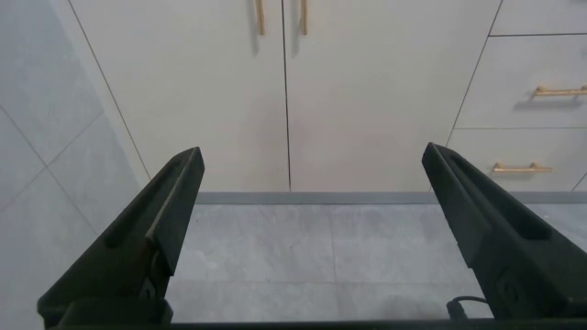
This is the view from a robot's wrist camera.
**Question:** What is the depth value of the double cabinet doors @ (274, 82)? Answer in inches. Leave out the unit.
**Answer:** 26.1

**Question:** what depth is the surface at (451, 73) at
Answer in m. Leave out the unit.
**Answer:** 0.647

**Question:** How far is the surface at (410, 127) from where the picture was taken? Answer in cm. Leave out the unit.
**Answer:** 74.6

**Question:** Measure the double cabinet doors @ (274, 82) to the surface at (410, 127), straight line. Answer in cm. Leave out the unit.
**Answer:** 35.6

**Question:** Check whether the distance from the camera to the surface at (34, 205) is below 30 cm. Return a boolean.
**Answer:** False

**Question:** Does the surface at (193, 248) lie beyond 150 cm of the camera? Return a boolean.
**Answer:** False

